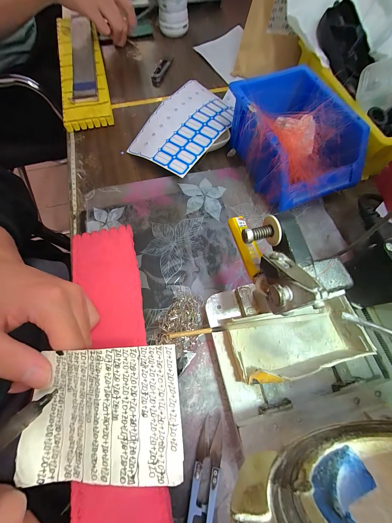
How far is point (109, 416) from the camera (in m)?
0.111
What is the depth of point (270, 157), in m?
0.234
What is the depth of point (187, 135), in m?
0.314
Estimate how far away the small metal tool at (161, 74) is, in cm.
40.5
